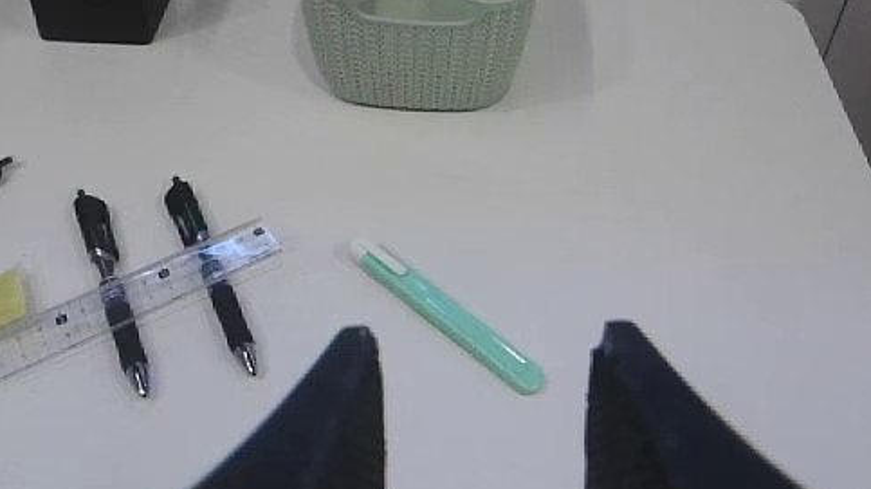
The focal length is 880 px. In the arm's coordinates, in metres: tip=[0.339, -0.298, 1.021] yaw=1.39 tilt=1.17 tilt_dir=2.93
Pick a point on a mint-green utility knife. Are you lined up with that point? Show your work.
Mint-green utility knife: pixel (448, 316)
Spot straight below the gripper: below the image
Error right in the image ~ 0.009 m
Error up in the image ~ 0.182 m
Image right, in the arm's axes = (cos(yaw), sin(yaw)) = (cos(1.39), sin(1.39)) = (0.180, 0.984)
Image up, in the arm's axes = (-sin(yaw), cos(yaw)) = (-0.984, 0.180)
Move = error right * image right + error up * image up = 0.009 * (0.180, 0.984) + 0.182 * (-0.984, 0.180) = (-0.177, 0.042) m
Target = tip + move = (0.339, -0.298) + (-0.177, 0.042) = (0.162, -0.256) m
Length of the move = sqrt((-0.177)**2 + 0.042**2) = 0.182 m
Lined up (within 0.02 m)? 0.182 >= 0.02, so no
